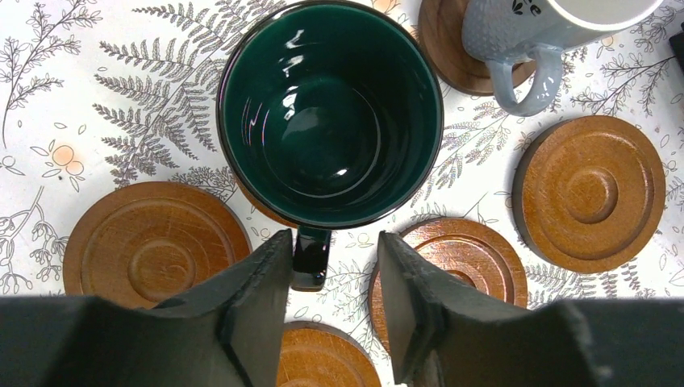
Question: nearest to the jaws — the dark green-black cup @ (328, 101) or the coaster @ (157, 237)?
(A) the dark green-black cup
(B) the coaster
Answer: A

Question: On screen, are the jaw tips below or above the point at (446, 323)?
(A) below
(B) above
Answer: B

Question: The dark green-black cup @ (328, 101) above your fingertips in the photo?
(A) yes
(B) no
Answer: A

